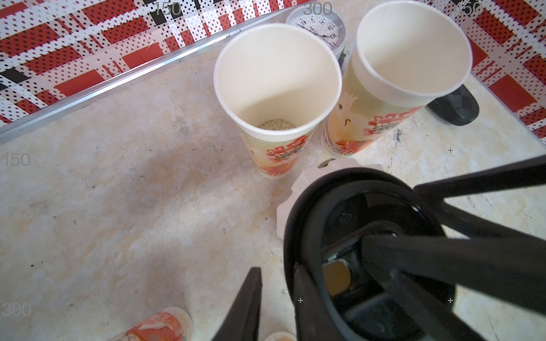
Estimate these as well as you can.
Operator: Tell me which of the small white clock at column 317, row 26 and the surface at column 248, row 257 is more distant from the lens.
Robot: small white clock at column 317, row 26
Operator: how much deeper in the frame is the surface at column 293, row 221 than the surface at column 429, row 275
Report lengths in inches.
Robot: 1.7
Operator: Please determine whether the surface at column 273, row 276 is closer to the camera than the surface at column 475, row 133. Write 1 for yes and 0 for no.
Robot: 1
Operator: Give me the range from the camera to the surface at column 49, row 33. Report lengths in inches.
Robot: 10.8
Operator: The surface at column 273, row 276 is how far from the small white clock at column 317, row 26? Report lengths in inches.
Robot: 14.5
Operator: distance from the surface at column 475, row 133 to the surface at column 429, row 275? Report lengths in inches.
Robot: 15.5
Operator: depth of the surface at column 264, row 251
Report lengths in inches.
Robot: 10.3
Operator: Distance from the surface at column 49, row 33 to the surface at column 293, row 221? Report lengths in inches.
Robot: 16.7
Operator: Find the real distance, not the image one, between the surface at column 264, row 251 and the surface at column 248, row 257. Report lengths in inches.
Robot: 0.9
